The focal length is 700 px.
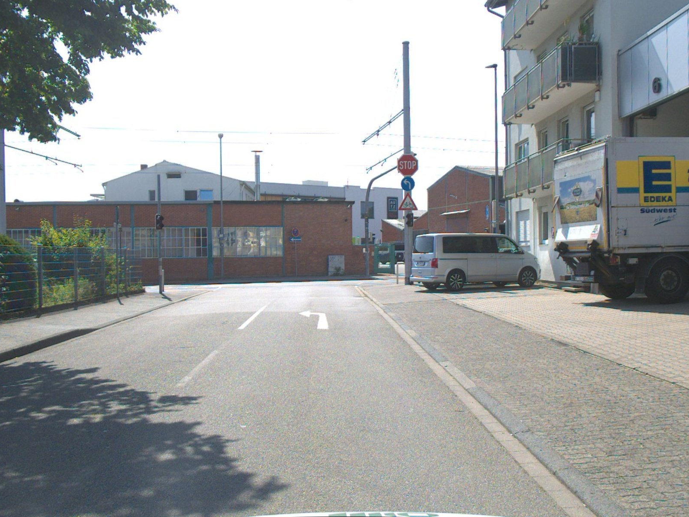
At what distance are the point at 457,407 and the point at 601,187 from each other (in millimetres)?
10279

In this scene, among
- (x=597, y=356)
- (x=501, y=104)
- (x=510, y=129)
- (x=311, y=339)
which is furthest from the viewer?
(x=510, y=129)

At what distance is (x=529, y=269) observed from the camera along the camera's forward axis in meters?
25.3

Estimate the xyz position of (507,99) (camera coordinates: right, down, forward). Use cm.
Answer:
(620, -578, 2650)

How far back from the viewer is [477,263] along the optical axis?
24418 millimetres

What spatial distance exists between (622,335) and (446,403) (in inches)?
196

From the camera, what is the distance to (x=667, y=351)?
9.13m

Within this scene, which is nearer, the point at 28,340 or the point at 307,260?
the point at 28,340

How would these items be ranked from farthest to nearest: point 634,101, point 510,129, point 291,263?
1. point 291,263
2. point 510,129
3. point 634,101

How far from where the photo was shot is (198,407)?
6.99 m

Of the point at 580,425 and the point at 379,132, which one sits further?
the point at 379,132

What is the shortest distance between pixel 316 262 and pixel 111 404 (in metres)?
42.3

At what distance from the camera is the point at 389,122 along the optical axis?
3209 centimetres

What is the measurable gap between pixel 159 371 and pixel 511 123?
20.8 meters

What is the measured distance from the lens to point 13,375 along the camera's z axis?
9.16m

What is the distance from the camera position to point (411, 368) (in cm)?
933

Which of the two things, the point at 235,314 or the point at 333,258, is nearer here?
the point at 235,314

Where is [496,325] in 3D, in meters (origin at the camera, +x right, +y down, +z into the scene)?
(2.92, 1.23, 13.41)

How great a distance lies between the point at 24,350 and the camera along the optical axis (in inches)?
449

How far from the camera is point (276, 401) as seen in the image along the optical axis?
285 inches

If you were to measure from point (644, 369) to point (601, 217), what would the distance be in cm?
814

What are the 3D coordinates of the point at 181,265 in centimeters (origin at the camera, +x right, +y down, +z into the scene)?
(-1113, 46, 4743)

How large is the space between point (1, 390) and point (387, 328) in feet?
25.2
